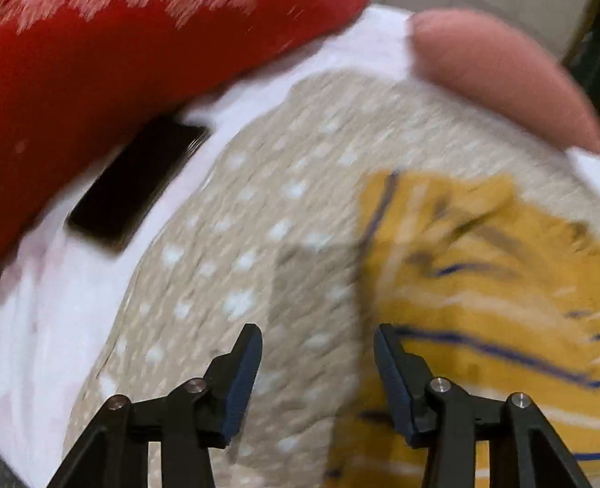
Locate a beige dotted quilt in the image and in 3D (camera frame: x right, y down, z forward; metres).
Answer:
(238,242), at (-0.039, -0.001, 0.175)

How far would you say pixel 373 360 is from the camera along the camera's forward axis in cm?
14.4

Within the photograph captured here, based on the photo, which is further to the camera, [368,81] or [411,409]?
[368,81]

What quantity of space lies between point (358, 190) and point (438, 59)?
0.285m

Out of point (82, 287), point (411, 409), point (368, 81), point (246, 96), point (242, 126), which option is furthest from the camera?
point (368, 81)

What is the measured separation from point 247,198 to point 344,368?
12.8cm

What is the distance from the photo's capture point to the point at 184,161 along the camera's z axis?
220mm

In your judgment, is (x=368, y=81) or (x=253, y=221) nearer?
(x=253, y=221)

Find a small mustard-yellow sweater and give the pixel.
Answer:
(495, 297)

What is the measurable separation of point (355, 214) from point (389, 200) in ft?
0.097

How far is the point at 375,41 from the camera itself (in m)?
0.487

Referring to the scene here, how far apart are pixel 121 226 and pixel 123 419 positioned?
0.510 feet

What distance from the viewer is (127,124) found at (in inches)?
8.41

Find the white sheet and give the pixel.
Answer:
(45, 315)

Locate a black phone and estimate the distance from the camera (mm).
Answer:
(137,182), 199 mm

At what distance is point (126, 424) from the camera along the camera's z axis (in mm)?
57

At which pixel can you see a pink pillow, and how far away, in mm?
(505, 76), 279 mm

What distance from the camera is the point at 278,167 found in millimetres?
214

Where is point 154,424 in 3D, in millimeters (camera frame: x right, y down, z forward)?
(-44, 52, 63)

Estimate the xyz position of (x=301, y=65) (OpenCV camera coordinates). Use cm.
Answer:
(-0.1, -26.5, 35.9)

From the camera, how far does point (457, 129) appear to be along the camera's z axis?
30.0cm

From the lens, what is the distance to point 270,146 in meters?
0.226

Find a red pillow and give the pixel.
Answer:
[114,48]
